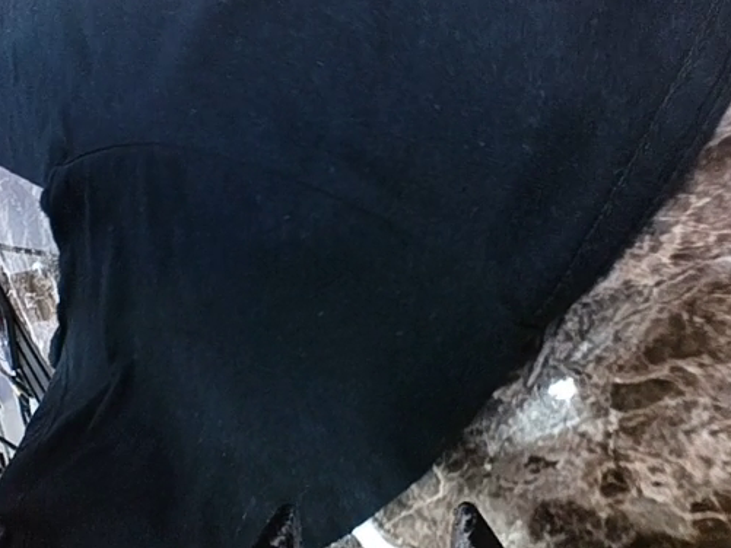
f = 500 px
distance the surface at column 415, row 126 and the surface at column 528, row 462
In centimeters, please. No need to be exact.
7 cm

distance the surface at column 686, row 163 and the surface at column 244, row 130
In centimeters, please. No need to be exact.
10 cm

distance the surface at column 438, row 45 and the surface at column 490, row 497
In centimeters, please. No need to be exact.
10 cm

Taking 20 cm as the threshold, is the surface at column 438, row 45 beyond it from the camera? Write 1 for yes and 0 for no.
0

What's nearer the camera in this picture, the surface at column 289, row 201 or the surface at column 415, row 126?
the surface at column 415, row 126

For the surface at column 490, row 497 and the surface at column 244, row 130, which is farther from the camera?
the surface at column 244, row 130

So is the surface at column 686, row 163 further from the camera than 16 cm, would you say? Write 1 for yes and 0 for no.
0

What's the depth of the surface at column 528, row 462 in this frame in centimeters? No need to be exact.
9 cm

